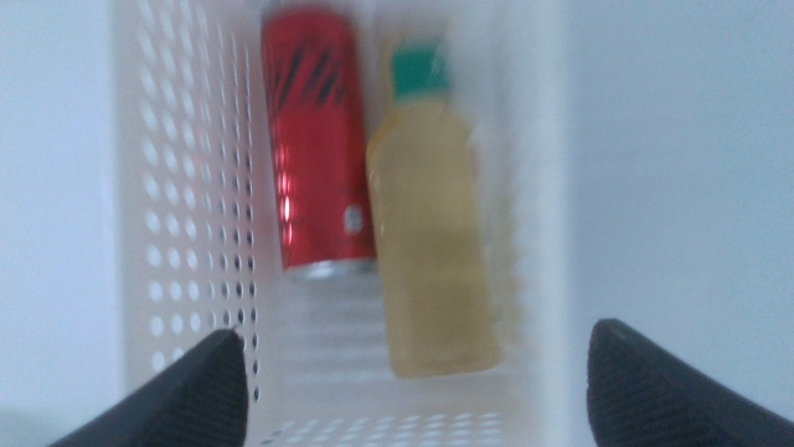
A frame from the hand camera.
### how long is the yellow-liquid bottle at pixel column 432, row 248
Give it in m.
0.166 m end to end.

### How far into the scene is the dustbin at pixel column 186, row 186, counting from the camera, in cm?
About 27.9 cm.

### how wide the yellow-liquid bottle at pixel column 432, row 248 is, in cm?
Maybe 5.3 cm.

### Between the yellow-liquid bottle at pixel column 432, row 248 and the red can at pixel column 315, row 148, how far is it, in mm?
About 79 mm.

